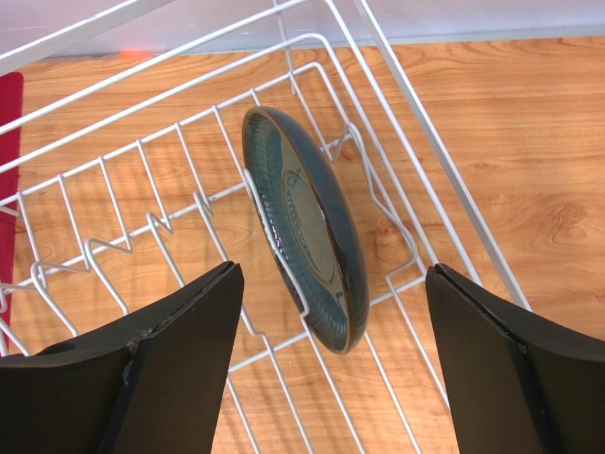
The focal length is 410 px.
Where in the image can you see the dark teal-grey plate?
(309, 227)

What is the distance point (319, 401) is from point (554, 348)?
232 millimetres

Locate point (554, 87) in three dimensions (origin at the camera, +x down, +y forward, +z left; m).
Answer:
(-0.105, 0.291, -0.191)

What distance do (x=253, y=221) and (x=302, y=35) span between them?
0.449 feet

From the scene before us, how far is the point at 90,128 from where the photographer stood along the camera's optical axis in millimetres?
299

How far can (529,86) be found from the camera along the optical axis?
294 mm

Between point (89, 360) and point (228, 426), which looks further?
point (228, 426)

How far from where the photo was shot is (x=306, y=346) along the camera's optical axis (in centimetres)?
28.2

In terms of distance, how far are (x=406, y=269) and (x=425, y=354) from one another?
0.06m

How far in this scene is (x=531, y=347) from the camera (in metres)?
0.07

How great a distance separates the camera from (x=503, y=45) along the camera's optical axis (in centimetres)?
30.1

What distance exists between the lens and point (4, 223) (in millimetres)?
321

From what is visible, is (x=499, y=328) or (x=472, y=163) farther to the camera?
(x=472, y=163)

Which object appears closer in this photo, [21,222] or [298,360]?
[298,360]

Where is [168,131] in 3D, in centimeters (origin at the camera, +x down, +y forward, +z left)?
(-7.2, 31.3, 10.0)

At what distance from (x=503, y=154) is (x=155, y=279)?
0.886 feet

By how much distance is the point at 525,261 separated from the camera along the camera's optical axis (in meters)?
0.27

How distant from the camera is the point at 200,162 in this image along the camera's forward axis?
0.31 metres
